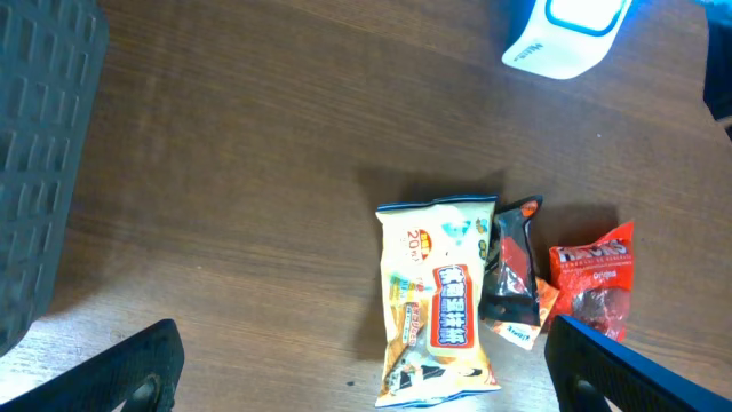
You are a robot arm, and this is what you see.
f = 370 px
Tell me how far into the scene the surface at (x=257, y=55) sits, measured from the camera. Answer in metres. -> 0.37 metres or so.
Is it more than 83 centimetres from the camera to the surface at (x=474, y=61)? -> no
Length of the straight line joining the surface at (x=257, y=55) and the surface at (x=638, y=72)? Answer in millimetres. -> Somewhere around 432 millimetres.
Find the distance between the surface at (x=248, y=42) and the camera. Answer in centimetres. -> 37 centimetres, roughly.
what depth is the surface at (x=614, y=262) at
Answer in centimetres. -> It's roughly 40 centimetres from the lens.
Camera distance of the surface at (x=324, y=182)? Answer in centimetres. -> Around 39 centimetres.
